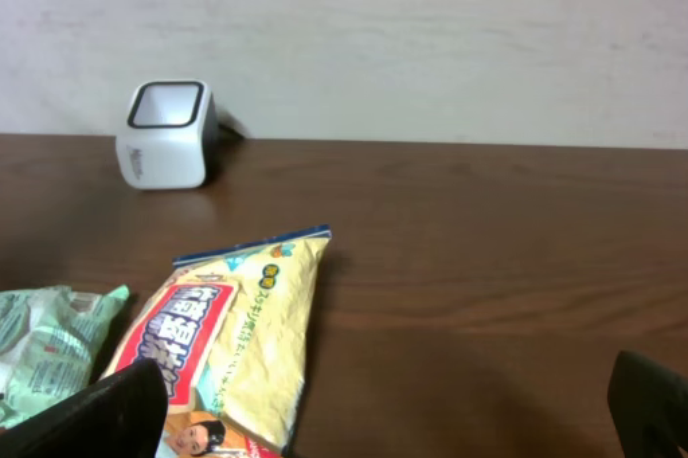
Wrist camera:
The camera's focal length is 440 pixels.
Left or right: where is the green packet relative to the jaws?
left

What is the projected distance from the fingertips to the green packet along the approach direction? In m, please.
0.104

